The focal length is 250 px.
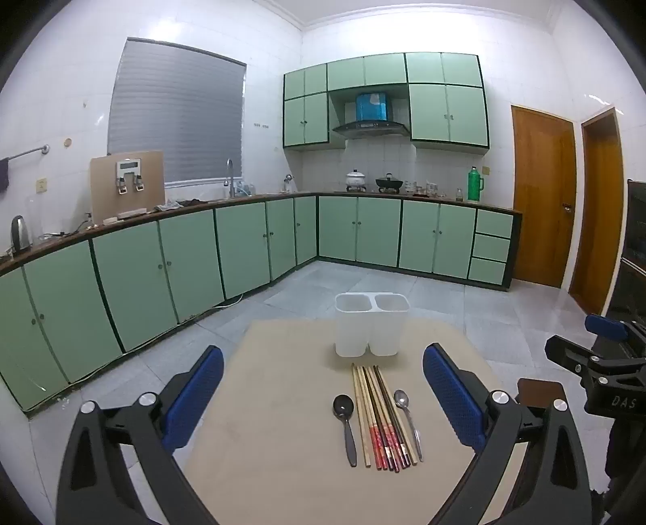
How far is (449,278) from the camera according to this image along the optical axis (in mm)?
2183

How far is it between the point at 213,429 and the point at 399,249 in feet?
7.540

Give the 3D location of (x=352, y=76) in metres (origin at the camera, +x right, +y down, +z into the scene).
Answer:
(0.320, -2.138, 2.017)

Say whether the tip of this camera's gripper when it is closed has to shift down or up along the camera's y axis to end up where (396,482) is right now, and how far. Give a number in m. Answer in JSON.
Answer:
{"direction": "down", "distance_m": 0.246}

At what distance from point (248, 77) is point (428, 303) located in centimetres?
287.9

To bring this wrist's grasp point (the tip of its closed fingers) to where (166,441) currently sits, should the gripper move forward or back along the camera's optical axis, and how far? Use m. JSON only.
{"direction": "back", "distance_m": 0.074}

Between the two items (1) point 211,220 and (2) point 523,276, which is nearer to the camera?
(1) point 211,220

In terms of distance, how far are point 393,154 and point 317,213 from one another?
3.688ft

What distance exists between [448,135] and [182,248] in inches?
93.78

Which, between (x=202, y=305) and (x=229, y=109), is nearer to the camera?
(x=202, y=305)

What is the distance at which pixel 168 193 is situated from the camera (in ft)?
5.433

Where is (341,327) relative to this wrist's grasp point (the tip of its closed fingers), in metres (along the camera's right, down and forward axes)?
(0.037, 0.067, 0.342)

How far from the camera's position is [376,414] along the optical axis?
36.3 cm

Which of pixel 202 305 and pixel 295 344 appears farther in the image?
pixel 202 305

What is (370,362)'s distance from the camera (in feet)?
1.612

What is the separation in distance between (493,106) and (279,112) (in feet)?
8.267

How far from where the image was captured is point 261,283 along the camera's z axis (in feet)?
6.744

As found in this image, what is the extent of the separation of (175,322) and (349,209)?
1.922 metres

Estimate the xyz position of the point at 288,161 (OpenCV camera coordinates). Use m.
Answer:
(-0.427, -1.419, 2.862)

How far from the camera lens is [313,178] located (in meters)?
3.102

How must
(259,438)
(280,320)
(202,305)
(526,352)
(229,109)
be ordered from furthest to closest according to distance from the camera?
(229,109)
(202,305)
(526,352)
(280,320)
(259,438)

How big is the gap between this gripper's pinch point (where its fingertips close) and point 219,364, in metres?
0.055

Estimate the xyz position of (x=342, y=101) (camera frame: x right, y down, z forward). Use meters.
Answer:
(0.241, -2.131, 2.492)

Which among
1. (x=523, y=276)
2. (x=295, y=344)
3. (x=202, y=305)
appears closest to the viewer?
(x=295, y=344)

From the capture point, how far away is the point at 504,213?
1.715 meters

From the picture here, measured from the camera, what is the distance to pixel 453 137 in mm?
1805

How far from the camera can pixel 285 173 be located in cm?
286.6
